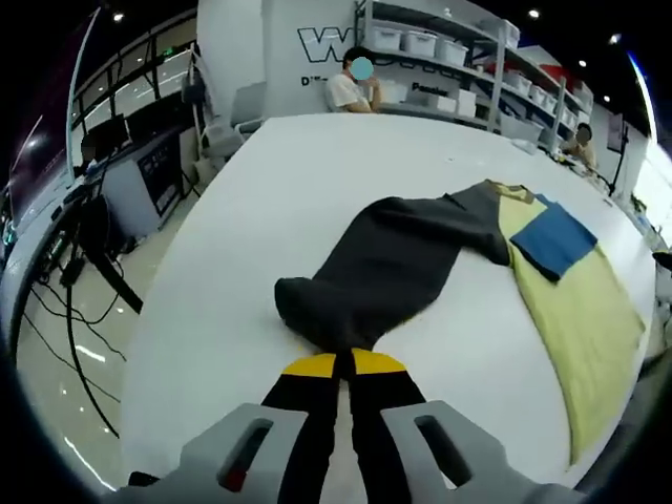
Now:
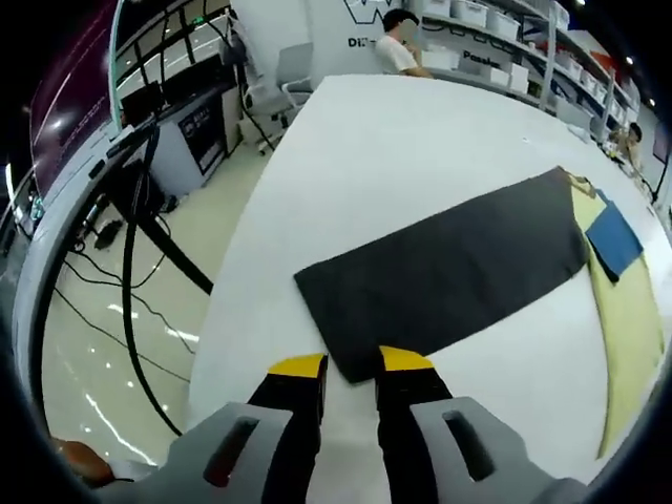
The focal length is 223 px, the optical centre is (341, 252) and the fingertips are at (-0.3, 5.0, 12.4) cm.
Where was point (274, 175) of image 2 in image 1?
[205, 212]
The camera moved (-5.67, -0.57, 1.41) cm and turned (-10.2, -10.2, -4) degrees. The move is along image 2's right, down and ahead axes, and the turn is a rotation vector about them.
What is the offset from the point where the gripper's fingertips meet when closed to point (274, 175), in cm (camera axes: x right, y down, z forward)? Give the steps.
In image 1: (205, 212)
Lens distortion: too large to triangulate
Depth by eye: about 25.0 cm
Right of the camera: about -8.1 cm
Down from the camera: about -9.2 cm
Offset = (right, down, depth) - fingertips = (-8.1, -9.2, 25.0) - (-0.3, 5.0, 12.4) = (-7.8, -14.2, 12.6) cm
If I closed now, would that point be between the fingertips? no
